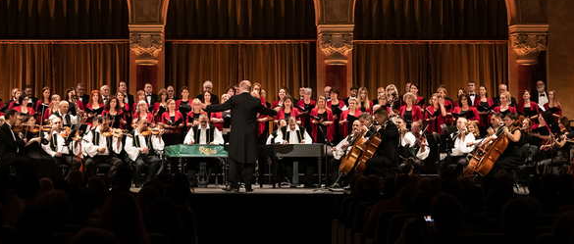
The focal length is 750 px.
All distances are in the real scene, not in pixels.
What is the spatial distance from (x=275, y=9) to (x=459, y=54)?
155 inches

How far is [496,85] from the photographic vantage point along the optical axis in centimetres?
1596

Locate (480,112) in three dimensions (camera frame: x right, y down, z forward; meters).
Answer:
(3.19, -0.16, 12.80)

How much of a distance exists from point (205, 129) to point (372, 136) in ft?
9.90

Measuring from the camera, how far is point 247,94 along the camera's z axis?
9410 mm

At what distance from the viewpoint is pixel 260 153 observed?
10274mm

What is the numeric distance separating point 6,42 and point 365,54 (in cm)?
745

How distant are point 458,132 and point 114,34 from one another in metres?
7.66

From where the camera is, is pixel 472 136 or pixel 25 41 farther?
pixel 25 41

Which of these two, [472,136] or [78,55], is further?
[78,55]

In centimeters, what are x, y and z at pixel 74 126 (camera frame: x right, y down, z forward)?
(-310, 7, 1079)

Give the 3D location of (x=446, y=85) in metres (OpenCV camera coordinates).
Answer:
(3.33, -0.76, 16.08)

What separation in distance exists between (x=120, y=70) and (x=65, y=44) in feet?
4.19

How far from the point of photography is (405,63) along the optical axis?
16.0 m

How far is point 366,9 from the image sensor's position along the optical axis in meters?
15.9

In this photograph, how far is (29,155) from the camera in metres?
10.0

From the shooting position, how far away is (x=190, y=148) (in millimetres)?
10142

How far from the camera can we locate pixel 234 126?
9.39 meters

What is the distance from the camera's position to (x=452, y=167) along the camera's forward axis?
36.6 ft

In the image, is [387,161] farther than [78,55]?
No

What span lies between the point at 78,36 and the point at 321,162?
681cm
